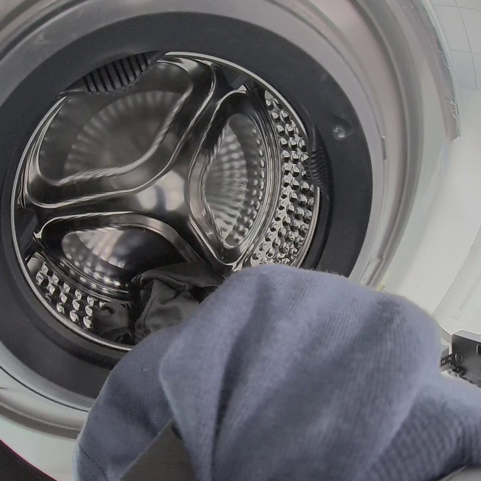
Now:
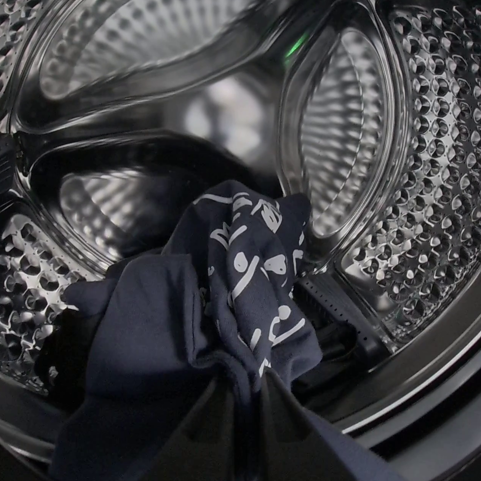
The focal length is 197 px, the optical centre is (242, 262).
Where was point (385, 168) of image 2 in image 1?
[264, 199]
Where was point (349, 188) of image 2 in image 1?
[245, 213]
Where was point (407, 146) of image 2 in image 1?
[276, 183]
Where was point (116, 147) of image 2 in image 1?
[101, 216]
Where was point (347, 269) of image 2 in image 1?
[249, 265]
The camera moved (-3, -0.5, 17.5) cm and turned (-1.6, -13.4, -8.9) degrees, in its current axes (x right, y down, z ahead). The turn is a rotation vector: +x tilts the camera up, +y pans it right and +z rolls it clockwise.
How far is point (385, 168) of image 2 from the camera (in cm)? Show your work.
Match in image 1: (264, 199)
Lens distortion: too large to triangulate
Depth by eye ≈ 21.5 cm
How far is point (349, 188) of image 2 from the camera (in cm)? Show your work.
Match in image 1: (245, 213)
Lens distortion: too large to triangulate
Depth by eye ≈ 24.9 cm
